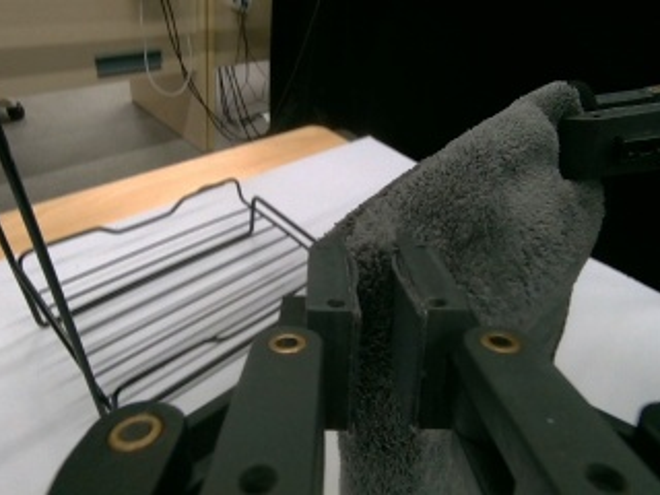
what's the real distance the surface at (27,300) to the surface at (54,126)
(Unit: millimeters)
1657mm

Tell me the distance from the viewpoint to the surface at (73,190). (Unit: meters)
The depth is 1.38m.

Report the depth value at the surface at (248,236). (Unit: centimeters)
Around 44cm.

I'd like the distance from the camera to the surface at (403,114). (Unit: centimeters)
Approximately 139cm.

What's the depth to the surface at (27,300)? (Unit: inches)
It's 12in away.

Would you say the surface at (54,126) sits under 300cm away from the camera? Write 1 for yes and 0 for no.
1

